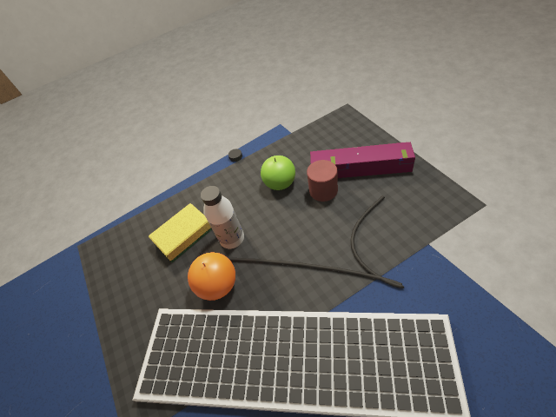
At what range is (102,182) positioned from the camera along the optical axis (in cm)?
218.0

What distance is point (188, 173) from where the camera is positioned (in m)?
2.10

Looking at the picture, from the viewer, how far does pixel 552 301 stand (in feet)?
4.41

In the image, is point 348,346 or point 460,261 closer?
point 348,346

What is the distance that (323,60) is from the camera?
2.62m

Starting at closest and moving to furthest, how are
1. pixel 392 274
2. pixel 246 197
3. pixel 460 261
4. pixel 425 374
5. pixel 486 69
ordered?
pixel 425 374, pixel 392 274, pixel 246 197, pixel 460 261, pixel 486 69

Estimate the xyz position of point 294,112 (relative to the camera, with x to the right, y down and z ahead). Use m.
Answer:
(0.113, -0.641, 2.298)

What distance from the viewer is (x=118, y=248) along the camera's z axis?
65.6 centimetres

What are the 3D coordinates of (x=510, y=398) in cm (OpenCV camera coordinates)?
(28.4, 23.2, 42.1)

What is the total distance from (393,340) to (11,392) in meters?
0.57

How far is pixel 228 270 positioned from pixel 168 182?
5.528 feet

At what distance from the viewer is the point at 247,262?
1.944 ft

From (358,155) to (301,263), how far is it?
23.5 centimetres

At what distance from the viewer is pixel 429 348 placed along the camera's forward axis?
452mm

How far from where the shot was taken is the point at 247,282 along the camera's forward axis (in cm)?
57.0

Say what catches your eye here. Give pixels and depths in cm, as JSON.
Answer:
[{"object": "sponge", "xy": [181, 232], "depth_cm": 61.9}, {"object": "bottle", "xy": [221, 218], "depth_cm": 54.5}, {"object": "cylinder", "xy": [322, 180], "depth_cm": 60.3}]

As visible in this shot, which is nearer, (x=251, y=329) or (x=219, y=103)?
(x=251, y=329)
